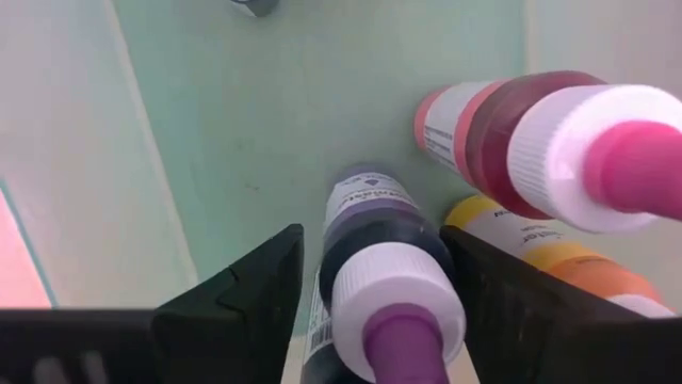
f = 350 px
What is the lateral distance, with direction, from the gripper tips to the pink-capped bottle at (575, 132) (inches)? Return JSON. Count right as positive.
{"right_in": 1.2}

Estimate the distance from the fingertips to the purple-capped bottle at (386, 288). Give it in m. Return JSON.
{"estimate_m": 0.042}

